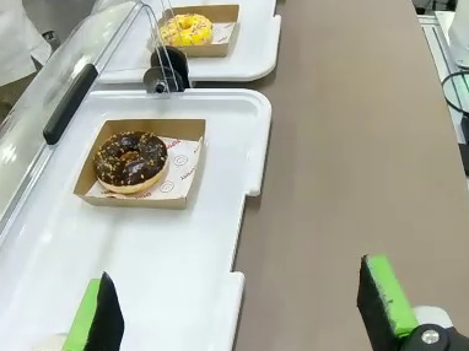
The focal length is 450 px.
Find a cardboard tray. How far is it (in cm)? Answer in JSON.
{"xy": [189, 129], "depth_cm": 57.2}
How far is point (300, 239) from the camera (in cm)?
45.7
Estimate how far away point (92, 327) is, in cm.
11.9
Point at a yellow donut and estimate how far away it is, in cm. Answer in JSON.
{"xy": [187, 30], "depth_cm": 72.6}
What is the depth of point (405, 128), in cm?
54.2
